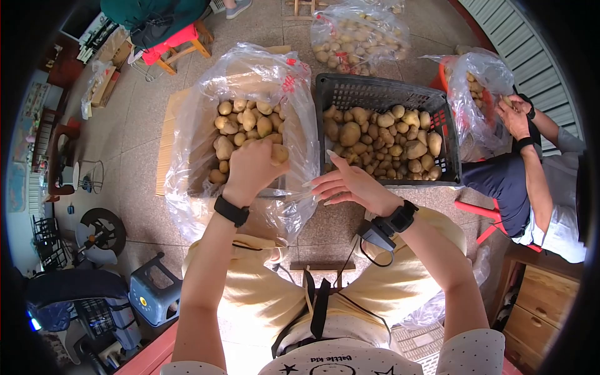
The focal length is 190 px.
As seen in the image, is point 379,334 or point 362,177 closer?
point 362,177

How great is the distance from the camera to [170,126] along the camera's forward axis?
19.77 inches

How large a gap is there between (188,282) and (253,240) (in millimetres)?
241

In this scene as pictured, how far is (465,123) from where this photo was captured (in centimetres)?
45.3

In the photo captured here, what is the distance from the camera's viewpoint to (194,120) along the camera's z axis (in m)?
0.492

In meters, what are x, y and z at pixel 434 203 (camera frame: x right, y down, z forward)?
(0.636, 0.027, 0.739)

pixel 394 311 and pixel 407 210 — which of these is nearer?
pixel 407 210

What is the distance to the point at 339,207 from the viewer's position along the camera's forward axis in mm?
779

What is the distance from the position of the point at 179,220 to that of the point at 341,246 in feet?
2.028

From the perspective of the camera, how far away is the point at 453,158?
18.82 inches

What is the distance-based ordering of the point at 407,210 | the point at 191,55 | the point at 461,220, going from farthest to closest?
the point at 191,55, the point at 461,220, the point at 407,210

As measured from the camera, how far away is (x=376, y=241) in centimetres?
29.3

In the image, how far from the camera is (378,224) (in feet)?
0.948

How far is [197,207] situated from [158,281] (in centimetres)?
78.4

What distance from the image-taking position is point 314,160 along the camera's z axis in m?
0.475

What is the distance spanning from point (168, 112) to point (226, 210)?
0.522 metres

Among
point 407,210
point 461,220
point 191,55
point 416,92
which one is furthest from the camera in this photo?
point 191,55

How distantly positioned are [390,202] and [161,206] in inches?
40.45

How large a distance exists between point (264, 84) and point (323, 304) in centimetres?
64.0

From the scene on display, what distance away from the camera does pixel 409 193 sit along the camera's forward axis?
743 millimetres

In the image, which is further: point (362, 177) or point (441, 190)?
point (441, 190)

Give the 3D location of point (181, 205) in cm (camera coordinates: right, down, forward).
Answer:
(-36.9, 2.3, 52.6)

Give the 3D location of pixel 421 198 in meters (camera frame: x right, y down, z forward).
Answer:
(0.555, 0.003, 0.741)
